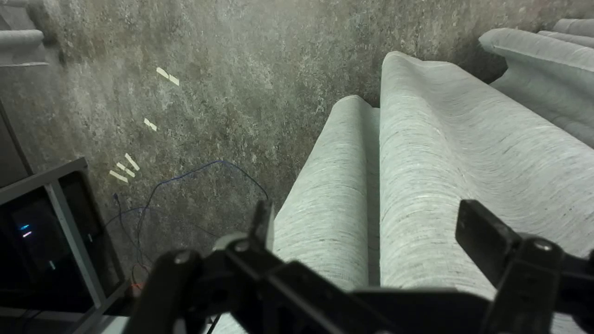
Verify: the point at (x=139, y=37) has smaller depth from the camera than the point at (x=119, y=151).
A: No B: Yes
B

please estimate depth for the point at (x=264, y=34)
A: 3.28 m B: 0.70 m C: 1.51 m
C

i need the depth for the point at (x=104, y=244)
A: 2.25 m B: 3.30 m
A

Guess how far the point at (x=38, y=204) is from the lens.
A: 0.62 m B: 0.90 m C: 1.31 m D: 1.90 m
D

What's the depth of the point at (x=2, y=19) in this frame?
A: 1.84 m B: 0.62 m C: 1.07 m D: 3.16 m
A

